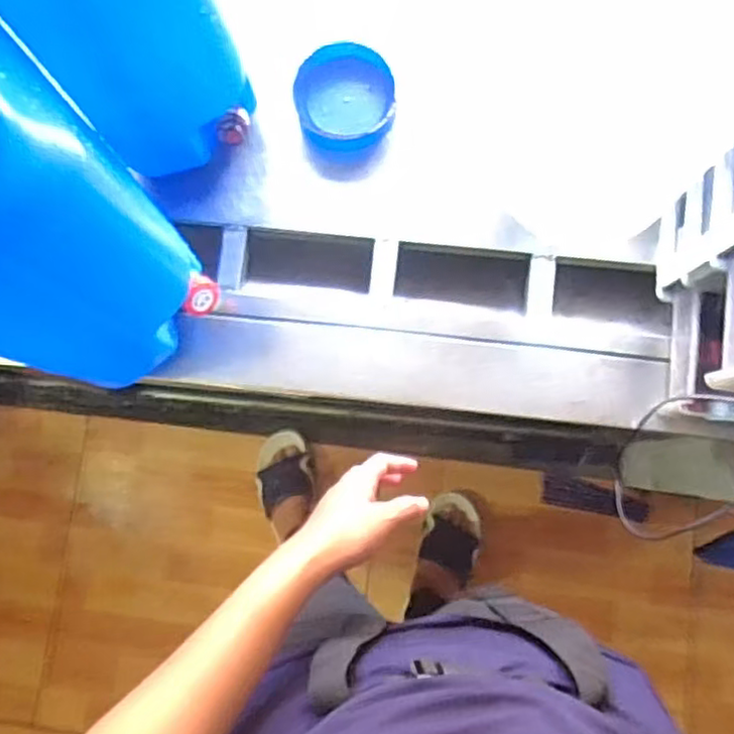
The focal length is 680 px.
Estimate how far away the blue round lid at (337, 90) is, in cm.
76.0
